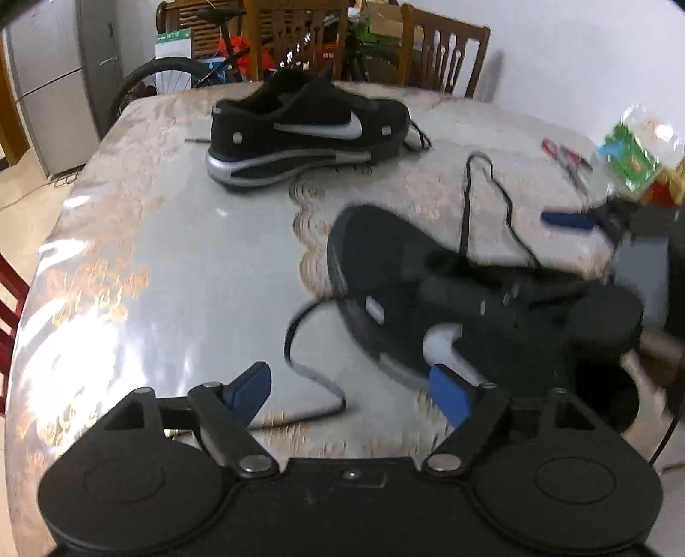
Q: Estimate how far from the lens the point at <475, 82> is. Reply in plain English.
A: The camera sees the point at <475, 82> at a depth of 42 in.
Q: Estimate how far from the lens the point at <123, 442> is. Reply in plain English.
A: The camera sees the point at <123, 442> at a depth of 2 in.
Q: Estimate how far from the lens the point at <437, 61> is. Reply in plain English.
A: The camera sees the point at <437, 61> at a depth of 41 in.
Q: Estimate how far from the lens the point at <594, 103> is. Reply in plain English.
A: The camera sees the point at <594, 103> at a depth of 27 in.
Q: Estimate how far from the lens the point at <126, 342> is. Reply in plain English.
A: The camera sees the point at <126, 342> at a depth of 9 in.
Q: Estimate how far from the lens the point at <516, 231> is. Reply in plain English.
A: The camera sees the point at <516, 231> at a depth of 15 in.
